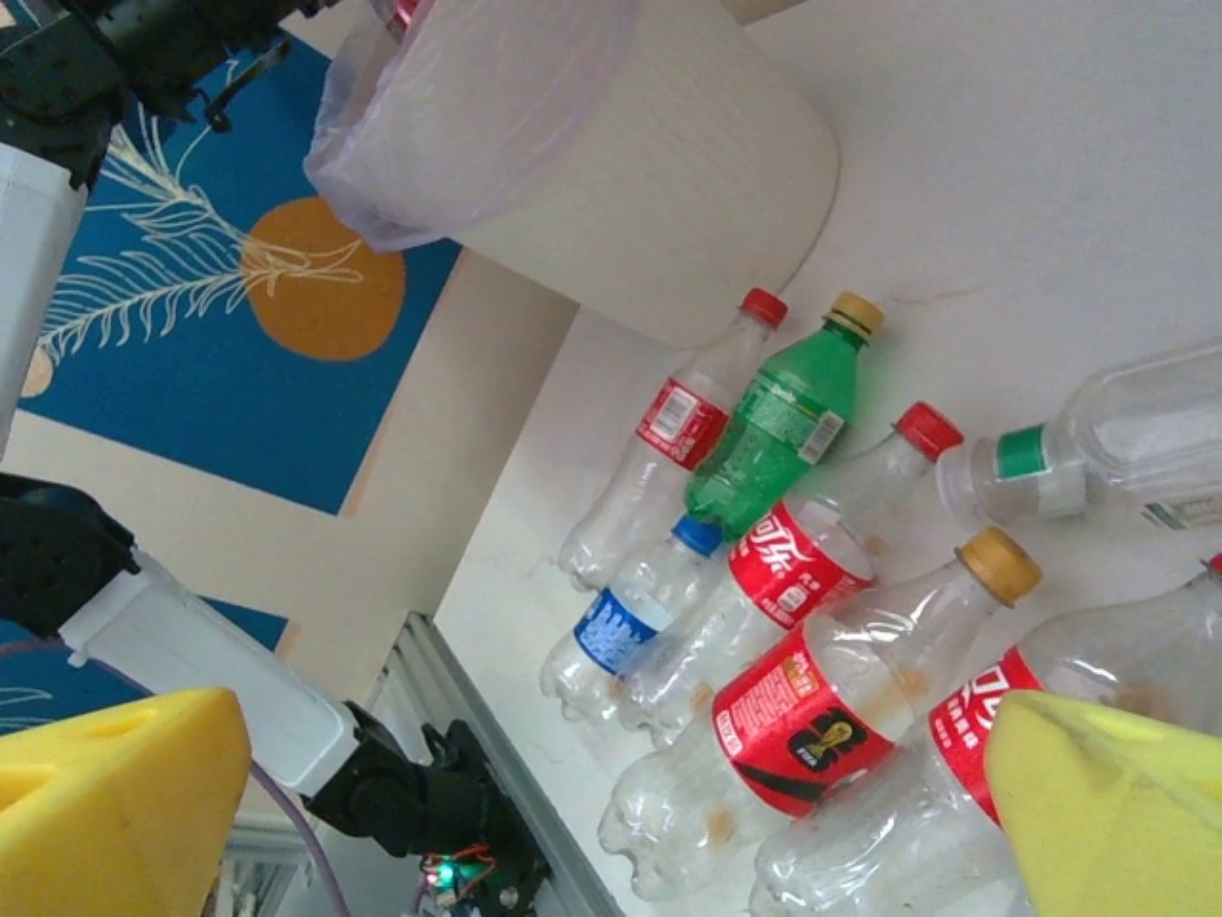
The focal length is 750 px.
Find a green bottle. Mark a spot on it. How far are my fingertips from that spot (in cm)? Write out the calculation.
Where the fingertips would meet: pixel (618, 726), depth ≈ 9.4 cm
Green bottle: pixel (795, 409), depth ≈ 42.5 cm
Forward = object depth - fingertip depth = 42.5 - 9.4 = 33.1 cm
Right of the fingertips ≈ 10.5 cm
Down from the fingertips ≈ -6.1 cm
Straight-line distance = √(forward² + right² + down²) = √(33.1² + 10.5² + (-6.1)²) = 35.3 cm
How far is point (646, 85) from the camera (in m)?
0.433
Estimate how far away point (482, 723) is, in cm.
65.1
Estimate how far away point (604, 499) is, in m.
0.531
